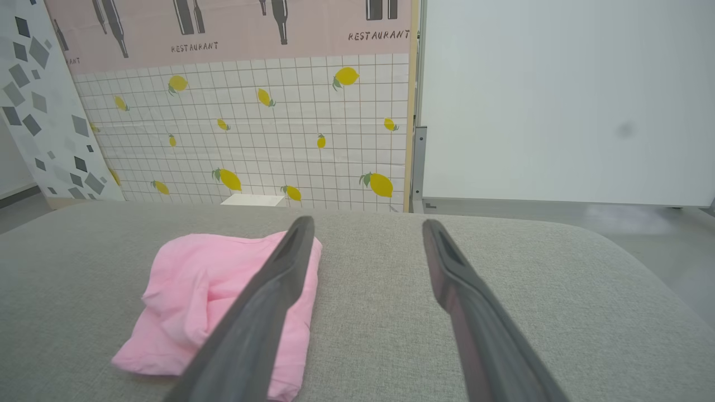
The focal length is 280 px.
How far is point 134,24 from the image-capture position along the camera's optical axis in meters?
0.865

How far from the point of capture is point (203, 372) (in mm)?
54

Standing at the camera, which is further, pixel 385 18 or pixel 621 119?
pixel 621 119

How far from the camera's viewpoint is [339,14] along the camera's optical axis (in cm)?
76.5

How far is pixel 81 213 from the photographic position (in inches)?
20.47

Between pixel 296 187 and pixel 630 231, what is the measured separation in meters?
1.269

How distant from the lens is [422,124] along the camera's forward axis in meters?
0.974

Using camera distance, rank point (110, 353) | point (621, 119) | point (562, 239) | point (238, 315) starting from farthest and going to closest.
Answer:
point (621, 119) → point (562, 239) → point (110, 353) → point (238, 315)

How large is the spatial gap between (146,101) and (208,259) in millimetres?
1030

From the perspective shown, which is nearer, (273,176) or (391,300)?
(391,300)

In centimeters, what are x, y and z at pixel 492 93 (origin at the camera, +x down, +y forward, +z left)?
(-34.6, 89.8, -43.6)

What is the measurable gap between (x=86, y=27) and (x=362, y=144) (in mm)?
1036

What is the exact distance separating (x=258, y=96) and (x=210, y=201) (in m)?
0.505

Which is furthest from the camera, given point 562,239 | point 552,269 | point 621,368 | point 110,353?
point 562,239

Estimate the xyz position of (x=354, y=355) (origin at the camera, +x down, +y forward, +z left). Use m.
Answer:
(0.133, 0.235, 0.004)

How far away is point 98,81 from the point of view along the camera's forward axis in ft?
3.209

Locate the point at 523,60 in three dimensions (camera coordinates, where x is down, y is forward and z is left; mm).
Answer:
(-428, 842, -506)

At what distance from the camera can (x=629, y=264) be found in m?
0.343

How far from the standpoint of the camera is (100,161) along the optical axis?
1.144 meters

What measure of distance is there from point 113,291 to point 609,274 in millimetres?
580

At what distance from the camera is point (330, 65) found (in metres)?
0.824

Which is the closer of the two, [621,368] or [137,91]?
[621,368]

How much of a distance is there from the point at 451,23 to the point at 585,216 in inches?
33.57
